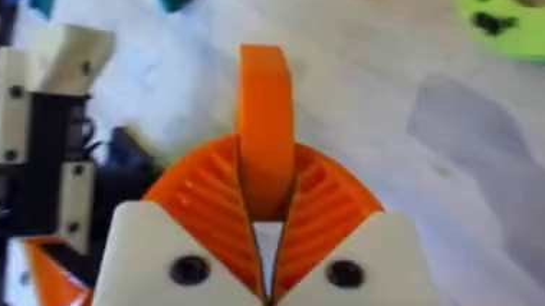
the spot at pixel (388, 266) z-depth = 147mm.
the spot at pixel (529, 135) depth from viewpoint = 277mm.
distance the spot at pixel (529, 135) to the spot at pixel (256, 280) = 197mm.
